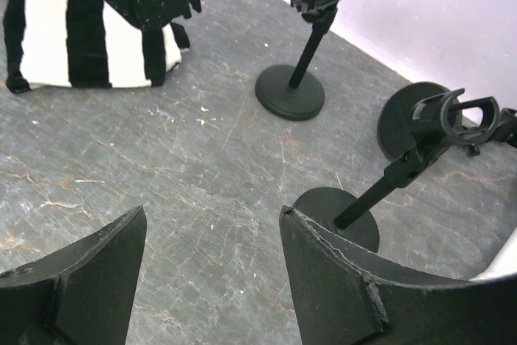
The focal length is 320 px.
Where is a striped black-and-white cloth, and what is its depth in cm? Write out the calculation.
Pixel: (78, 44)
Edge pixels: (5, 47), (188, 38)
Span in pixels = √((188 − 5)² + (47 − 38)²) = 183 px
Actual span ≈ 25.9 cm
Distance = focal length × actual span / span in pixels = 320 × 25.9 / 183 = 45.3 cm
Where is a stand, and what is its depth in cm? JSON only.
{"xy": [294, 99], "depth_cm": 48.7}
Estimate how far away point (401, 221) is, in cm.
41.8
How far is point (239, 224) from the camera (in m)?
0.381
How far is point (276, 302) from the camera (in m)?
0.340
